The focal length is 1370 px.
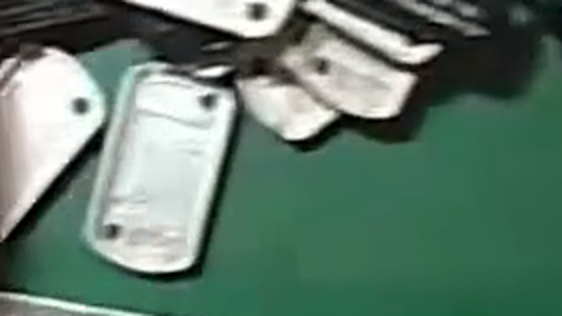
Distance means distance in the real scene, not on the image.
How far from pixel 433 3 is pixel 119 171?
0.092 m

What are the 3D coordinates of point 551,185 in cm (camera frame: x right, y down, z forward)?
(7.8, 0.8, 39.4)

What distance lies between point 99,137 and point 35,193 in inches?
0.86

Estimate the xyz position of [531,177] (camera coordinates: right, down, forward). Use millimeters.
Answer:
(73, 6, 396)

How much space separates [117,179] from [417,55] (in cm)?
8.5

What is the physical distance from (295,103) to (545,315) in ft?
0.341

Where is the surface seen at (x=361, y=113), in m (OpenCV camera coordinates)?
(0.020, -0.011, 0.347)

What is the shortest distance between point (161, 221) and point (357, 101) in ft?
0.198

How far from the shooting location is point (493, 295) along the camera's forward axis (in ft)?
1.318

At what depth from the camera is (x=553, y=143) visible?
39.2 centimetres

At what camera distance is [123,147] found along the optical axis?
358mm

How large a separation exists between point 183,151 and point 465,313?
103mm

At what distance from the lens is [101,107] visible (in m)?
0.356

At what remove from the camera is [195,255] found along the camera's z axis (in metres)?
0.356

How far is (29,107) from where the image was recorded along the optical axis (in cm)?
35.5

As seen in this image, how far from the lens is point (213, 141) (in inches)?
14.12

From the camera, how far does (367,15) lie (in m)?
0.340

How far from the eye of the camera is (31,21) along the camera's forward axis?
0.348 meters
